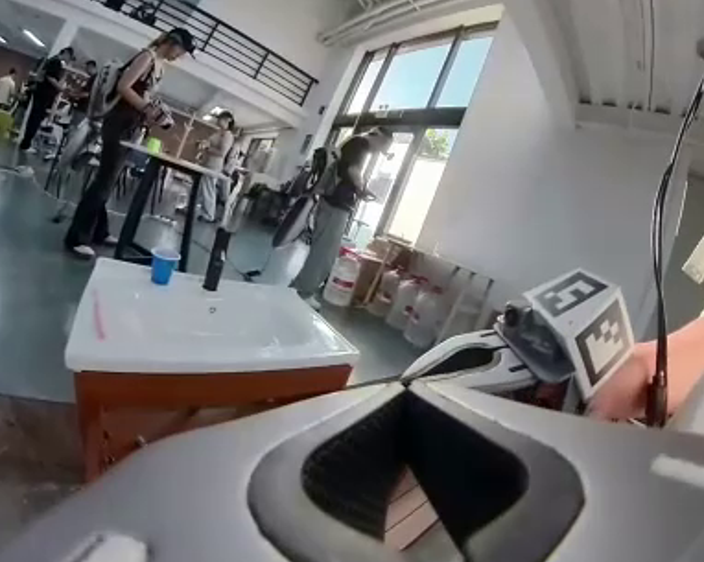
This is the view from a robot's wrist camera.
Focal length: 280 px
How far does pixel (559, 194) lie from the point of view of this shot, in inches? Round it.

Depth: 77 inches.

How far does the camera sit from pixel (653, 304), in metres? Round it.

The depth is 1.35 metres.

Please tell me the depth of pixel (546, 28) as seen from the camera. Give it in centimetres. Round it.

Depth: 105 centimetres.

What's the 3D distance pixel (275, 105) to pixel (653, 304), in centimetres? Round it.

Straight line: 704 centimetres.

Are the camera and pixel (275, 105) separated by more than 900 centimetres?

No

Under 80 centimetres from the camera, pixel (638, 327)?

No

